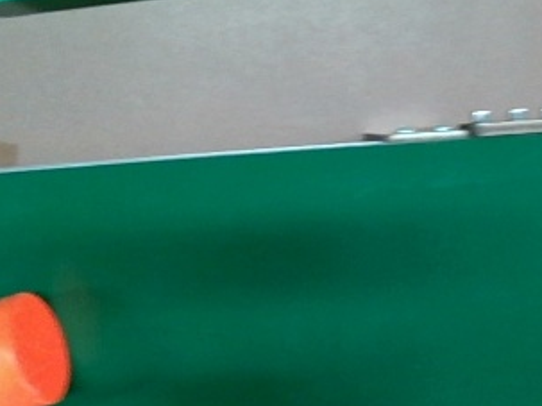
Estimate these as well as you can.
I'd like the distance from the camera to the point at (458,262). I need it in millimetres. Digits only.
279
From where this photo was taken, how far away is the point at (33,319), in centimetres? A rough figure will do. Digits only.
27
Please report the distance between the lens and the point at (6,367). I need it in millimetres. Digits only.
255
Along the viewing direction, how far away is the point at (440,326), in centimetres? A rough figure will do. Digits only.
28
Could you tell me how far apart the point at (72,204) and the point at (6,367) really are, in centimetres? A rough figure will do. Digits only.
7
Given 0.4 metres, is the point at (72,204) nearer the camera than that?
Yes.
